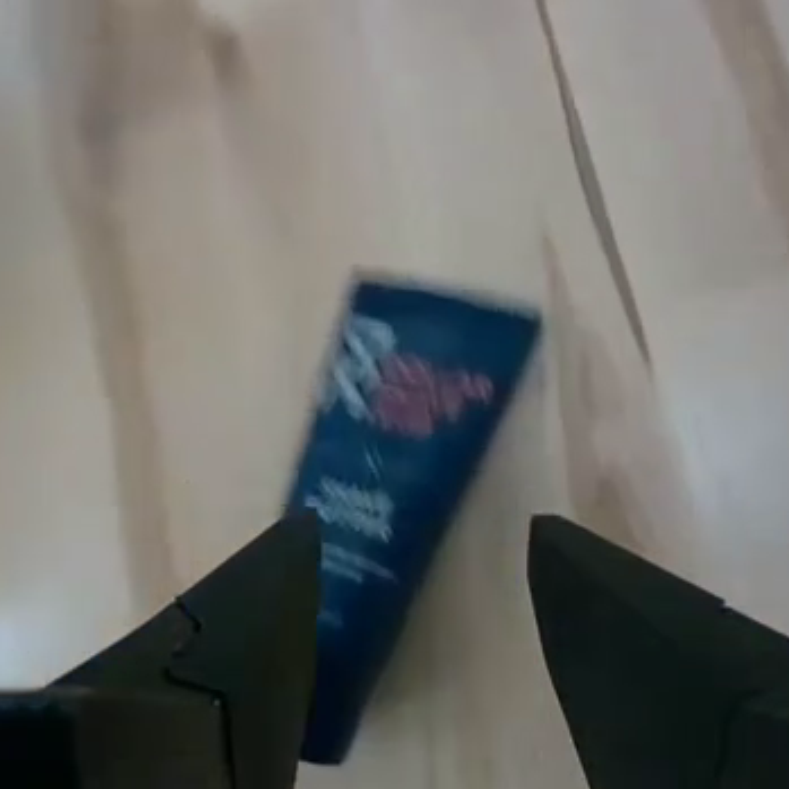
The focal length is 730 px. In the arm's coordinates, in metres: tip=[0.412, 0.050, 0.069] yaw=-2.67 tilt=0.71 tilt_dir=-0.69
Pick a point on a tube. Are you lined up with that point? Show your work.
Tube: pixel (401, 493)
Where the gripper would land if lowered vertically: (485, 569)
Offset right in the picture ≈ -0.012 m
Offset up in the picture ≈ 0.014 m
Picture right, in the arm's axes = (cos(yaw), sin(yaw)) = (cos(-2.67), sin(-2.67)) = (-0.891, -0.454)
Picture up, in the arm's axes = (-sin(yaw), cos(yaw)) = (0.454, -0.891)
Move = offset right × picture right + offset up × picture up = -0.012 × (-0.891, -0.454) + 0.014 × (0.454, -0.891) = (0.017, -0.007) m
Goal = tip + move = (0.412, 0.050) + (0.017, -0.007) = (0.429, 0.043) m
Distance to move = √(0.017² + (-0.007)²) = 0.018 m
Lined up (within 0.02 m)? 0.018 < 0.02, so yes
